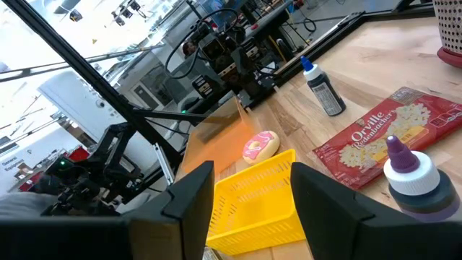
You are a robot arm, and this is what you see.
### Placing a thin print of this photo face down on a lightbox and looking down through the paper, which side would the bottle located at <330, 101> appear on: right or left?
left

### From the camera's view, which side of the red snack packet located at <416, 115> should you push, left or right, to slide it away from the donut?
left

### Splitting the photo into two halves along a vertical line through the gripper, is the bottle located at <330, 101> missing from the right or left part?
left

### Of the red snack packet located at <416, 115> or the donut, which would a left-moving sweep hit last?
the donut

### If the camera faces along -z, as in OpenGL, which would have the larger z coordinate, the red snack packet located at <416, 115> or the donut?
the red snack packet

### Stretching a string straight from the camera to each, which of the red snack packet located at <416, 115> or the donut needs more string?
the donut

